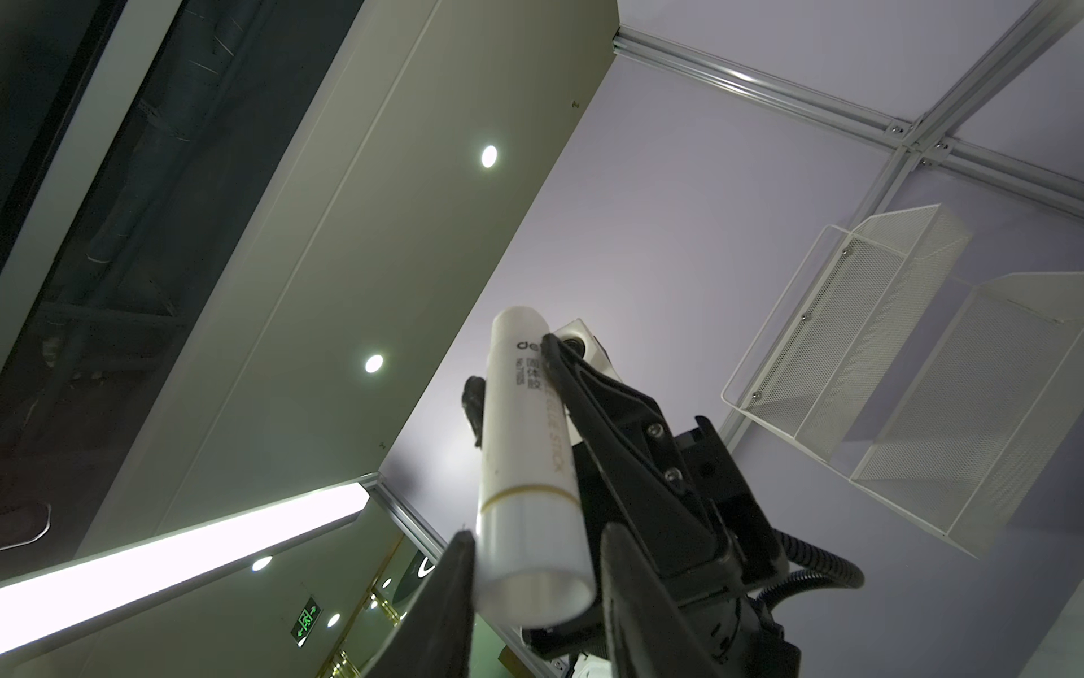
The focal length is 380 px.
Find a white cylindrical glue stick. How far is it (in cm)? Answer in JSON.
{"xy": [532, 563], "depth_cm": 6.8}
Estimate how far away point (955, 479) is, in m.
0.50
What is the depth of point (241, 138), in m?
1.52
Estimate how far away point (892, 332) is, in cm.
47.9
